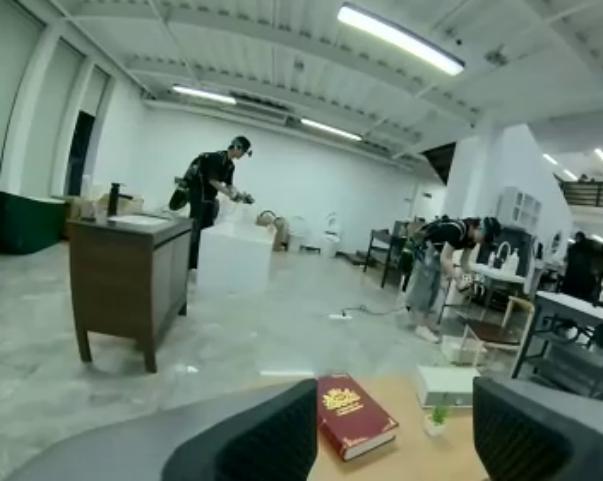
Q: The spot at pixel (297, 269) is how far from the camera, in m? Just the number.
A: 4.217
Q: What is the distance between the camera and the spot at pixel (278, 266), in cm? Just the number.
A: 421.9
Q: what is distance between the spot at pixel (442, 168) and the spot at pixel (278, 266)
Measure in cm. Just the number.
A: 354.3
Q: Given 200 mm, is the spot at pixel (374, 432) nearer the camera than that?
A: no
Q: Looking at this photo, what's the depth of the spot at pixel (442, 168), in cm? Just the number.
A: 441.4
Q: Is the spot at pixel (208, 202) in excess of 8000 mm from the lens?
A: no
